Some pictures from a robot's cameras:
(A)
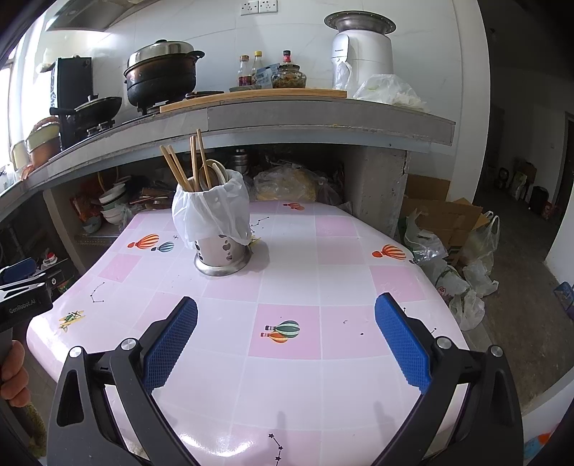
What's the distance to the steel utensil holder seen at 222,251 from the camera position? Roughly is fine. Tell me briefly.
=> Roughly 39 cm from the viewpoint.
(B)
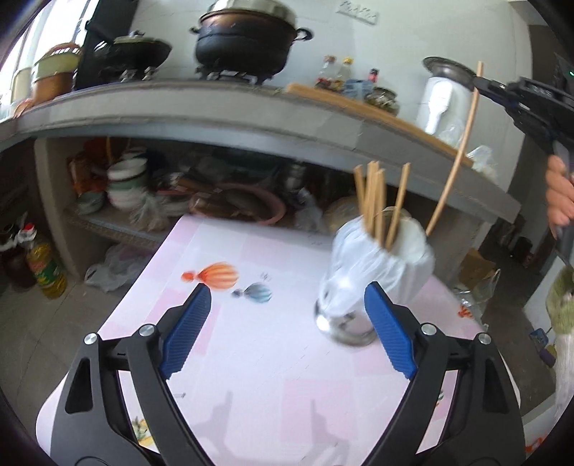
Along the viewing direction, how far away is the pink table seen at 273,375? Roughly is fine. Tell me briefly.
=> It's about 23 cm away.
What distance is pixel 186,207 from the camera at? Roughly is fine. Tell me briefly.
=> I'd say 61 cm.
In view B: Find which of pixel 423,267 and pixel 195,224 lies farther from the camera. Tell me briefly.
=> pixel 195,224
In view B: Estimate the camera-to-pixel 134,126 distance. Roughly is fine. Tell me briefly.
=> Around 35 cm.
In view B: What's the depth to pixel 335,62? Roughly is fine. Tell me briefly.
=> Pixel 335,62 sits about 69 cm away.
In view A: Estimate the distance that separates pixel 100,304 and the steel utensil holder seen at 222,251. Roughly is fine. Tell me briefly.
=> They're about 29 cm apart.
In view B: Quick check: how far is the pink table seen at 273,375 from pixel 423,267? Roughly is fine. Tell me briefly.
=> I'd say 23 cm.
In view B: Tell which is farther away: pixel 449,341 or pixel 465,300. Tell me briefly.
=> Pixel 465,300 is the more distant one.
